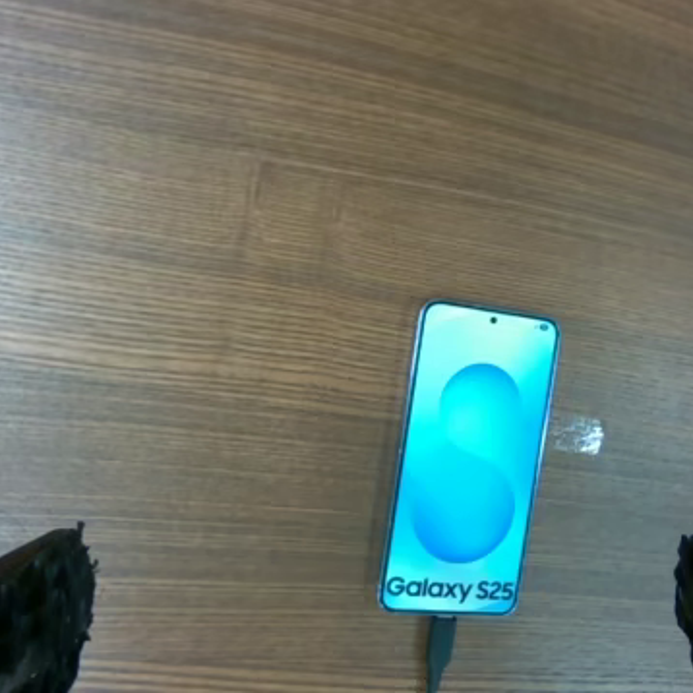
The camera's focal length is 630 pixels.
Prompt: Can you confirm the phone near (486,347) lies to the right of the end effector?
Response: yep

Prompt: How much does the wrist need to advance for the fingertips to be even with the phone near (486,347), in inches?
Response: About 8 inches, forward only.

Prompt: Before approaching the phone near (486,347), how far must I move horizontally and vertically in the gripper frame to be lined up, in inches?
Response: It's 2 inches to the right and 2 inches down.

